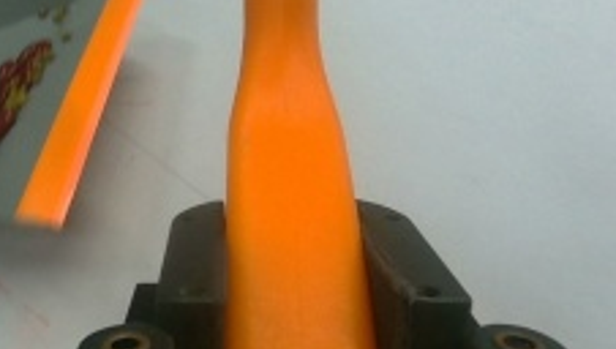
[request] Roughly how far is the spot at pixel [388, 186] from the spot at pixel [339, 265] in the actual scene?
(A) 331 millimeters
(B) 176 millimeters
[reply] B
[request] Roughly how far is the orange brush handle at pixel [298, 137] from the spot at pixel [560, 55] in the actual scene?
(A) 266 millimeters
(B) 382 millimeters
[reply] A
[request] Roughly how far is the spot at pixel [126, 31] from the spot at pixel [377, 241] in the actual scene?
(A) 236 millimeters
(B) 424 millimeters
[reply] A
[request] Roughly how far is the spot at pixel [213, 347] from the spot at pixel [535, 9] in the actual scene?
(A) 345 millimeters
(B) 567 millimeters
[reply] A
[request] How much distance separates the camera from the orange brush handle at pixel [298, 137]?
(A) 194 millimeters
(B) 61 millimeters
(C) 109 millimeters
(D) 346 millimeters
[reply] C
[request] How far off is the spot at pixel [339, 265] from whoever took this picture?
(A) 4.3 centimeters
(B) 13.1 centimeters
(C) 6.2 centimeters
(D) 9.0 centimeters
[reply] D
